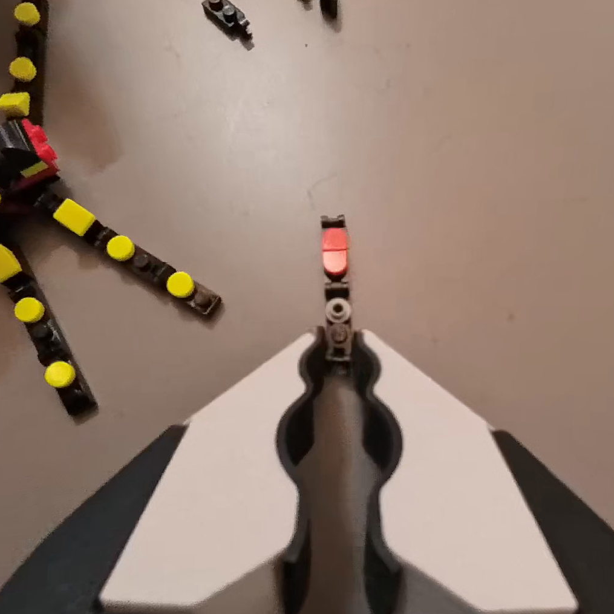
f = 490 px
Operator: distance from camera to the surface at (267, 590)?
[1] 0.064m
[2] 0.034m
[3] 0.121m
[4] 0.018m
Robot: [1] 0.064m
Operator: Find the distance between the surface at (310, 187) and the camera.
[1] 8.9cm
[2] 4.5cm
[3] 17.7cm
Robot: [3] 17.7cm
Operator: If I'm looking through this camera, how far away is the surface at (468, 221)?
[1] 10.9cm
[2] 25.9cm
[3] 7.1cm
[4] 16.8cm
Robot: [4] 16.8cm
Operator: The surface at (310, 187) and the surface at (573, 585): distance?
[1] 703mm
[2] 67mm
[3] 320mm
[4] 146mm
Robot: [4] 146mm
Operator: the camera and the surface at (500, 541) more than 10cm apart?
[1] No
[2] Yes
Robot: [1] No
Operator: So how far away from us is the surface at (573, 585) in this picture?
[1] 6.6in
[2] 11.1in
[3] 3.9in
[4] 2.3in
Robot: [4] 2.3in
